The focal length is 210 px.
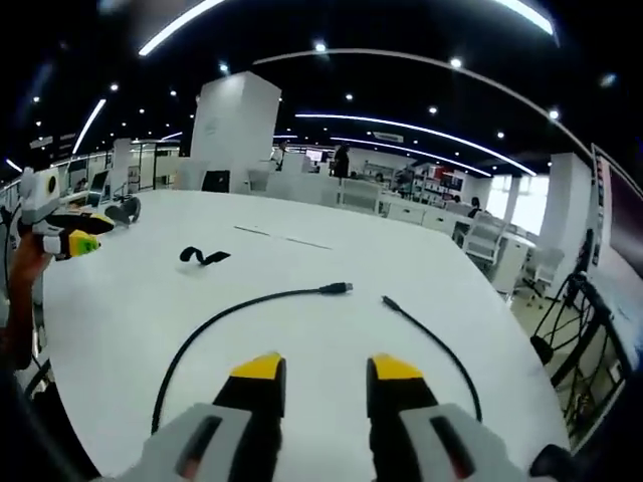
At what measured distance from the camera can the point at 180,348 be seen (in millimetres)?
168

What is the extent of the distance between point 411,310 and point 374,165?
5.818 meters

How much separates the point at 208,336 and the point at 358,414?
6.79 inches

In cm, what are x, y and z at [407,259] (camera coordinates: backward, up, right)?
(-50.4, -0.9, 21.1)

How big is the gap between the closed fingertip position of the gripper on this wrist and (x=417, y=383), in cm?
6.7

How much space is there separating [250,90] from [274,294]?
3.268m

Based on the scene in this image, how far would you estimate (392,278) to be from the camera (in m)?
0.394

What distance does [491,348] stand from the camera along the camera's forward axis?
0.213 meters

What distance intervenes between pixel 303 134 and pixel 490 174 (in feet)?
19.382

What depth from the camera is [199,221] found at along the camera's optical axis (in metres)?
0.594

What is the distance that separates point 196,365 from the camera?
0.159m

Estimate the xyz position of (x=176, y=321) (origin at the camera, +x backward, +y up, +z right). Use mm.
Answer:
(-204, -80, -179)

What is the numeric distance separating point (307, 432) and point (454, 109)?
4.507 metres

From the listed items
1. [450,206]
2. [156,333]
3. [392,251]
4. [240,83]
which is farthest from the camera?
[450,206]

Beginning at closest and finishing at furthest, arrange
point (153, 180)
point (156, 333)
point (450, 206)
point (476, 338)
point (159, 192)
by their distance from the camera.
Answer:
point (156, 333), point (476, 338), point (159, 192), point (450, 206), point (153, 180)

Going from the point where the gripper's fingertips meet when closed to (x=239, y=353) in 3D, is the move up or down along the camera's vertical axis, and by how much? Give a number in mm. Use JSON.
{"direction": "down", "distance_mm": 44}

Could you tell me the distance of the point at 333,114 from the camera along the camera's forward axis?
14.400ft

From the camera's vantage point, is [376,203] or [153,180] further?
[153,180]

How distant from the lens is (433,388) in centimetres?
16.5

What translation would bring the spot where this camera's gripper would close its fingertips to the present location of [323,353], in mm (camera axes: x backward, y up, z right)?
(-79, -48, -12)

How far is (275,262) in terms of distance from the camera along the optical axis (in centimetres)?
39.6

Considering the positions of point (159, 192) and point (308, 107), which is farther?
point (308, 107)

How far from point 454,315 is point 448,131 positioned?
17.147ft

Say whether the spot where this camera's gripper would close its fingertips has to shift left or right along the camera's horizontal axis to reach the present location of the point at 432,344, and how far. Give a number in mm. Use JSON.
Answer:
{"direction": "right", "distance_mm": 128}

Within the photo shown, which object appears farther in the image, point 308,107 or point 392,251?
point 308,107

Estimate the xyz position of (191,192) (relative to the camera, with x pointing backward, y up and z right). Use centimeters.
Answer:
(-121.2, 44.2, -91.3)

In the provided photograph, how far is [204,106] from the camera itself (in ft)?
7.474
